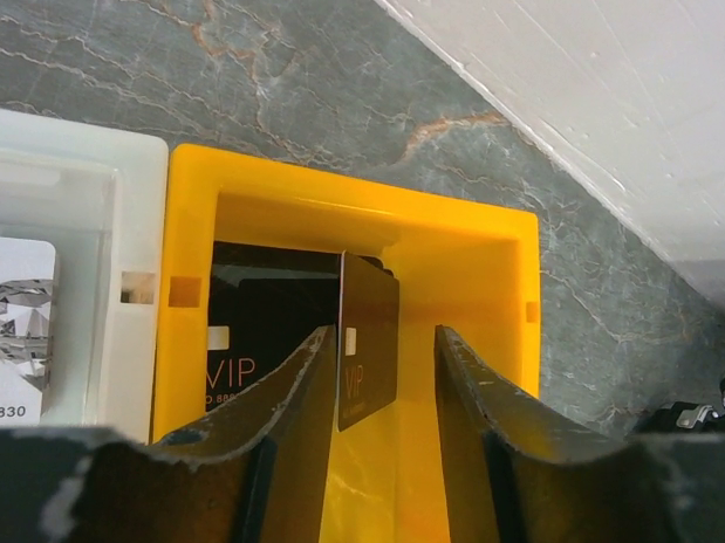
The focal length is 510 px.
<question>At what distance from the camera does the surface at column 59, row 239 appear (meters)? A rough figure will do.</question>
<answer>0.16 m</answer>
<question>Who is nearer to the camera, the surface at column 142, row 417 or the surface at column 387, row 503?</question>
<answer>The surface at column 142, row 417</answer>
<question>Depth of the surface at column 226, row 194 from the viewer (meters)? A rough figure will do.</question>
<answer>0.13 m</answer>
<question>Give me the depth of the surface at column 508, row 398. Answer in meters. A rough figure will do.</question>
<answer>0.09 m</answer>
<question>Is the surface at column 499, row 358 more than 0.3 m from where the picture was taken?</question>
<answer>No</answer>
<question>How far is the surface at column 387, row 503 to the surface at column 499, row 358 (meters)? A rough figure will do.</question>
<answer>0.09 m</answer>
<question>How far away from the viewer does the surface at column 517, row 322 sit (meters)? A rough figure will do.</question>
<answer>0.17 m</answer>
<question>Can you estimate how far the surface at column 226, row 194 is from the surface at column 508, row 398 (meters)? A rough figure will do.</question>
<answer>0.08 m</answer>
